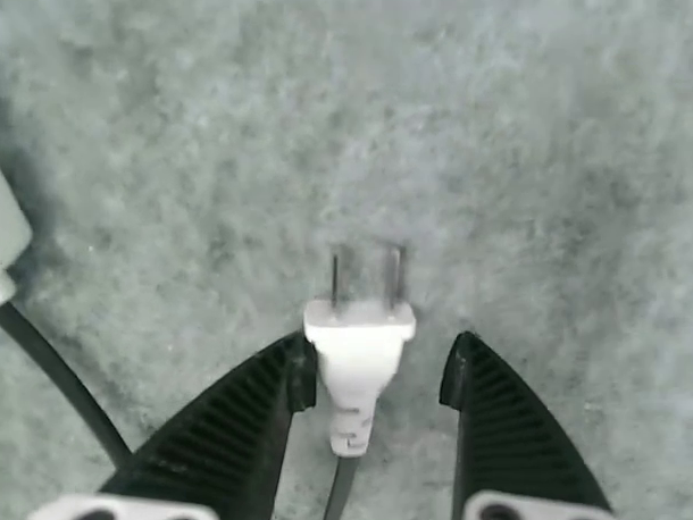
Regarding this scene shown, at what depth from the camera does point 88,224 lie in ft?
0.379

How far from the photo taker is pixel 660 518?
0.180 metres

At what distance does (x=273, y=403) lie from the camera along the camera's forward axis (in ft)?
0.336

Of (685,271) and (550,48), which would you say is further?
(685,271)

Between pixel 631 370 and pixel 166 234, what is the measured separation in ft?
0.438

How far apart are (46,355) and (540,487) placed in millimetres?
112

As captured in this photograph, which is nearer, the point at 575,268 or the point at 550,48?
the point at 550,48

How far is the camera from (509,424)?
9.6 cm

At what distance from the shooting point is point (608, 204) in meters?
0.129

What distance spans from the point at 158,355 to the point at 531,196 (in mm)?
101

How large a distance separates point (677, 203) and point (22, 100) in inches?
6.00

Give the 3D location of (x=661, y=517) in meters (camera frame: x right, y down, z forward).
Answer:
(0.110, 0.090, 0.180)

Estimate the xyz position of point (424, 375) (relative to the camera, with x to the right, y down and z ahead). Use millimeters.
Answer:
(22, 32, 143)

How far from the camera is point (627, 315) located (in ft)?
0.469

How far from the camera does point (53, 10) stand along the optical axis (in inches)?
3.87

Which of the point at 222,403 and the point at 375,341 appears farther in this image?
the point at 375,341

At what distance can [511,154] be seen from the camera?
0.395ft

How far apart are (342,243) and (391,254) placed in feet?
0.041

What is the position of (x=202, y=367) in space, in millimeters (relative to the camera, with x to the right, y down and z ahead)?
(-38, 28, 135)

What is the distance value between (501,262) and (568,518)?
6.7cm

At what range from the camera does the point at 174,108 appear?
0.108m
